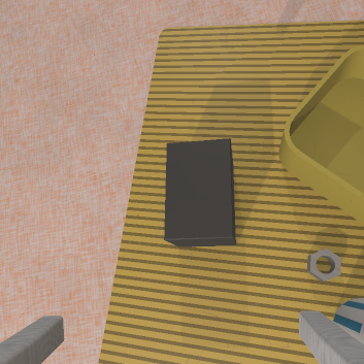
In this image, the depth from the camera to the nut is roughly 9.6 inches.
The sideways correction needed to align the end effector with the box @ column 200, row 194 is 0.3 inches right.
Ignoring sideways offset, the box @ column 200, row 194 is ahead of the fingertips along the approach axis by 4.6 inches.
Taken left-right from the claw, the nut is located 5.0 inches right.
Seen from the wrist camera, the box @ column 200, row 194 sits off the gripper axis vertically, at 2.4 inches up.
